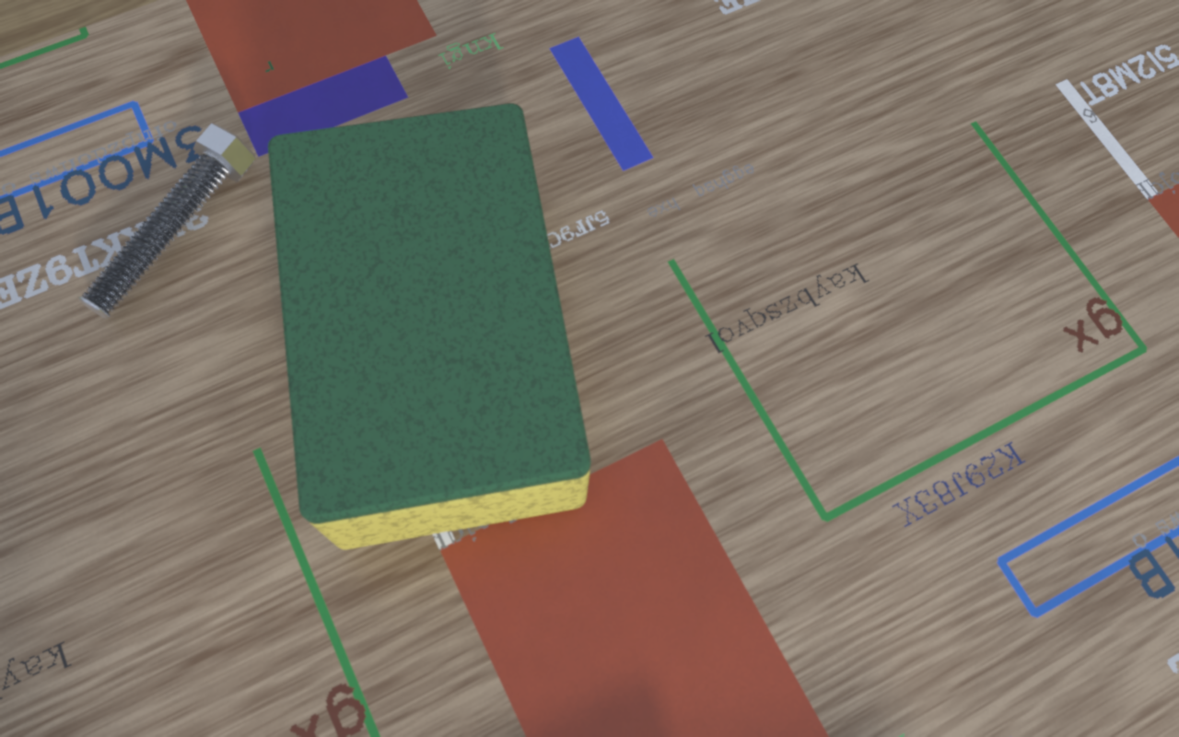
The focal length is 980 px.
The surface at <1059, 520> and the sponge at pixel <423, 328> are 18.2 cm apart.
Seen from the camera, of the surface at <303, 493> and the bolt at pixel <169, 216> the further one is the bolt at pixel <169, 216>.
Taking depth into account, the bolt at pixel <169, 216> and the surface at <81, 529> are 9.1 cm apart.
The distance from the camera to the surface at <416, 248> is 25.0 cm.
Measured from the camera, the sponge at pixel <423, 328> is 24.2 cm away.
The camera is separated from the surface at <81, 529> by 26.2 cm.
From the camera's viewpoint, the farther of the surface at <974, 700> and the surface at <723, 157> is the surface at <723, 157>.
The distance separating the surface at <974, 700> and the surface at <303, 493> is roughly 17.8 cm.
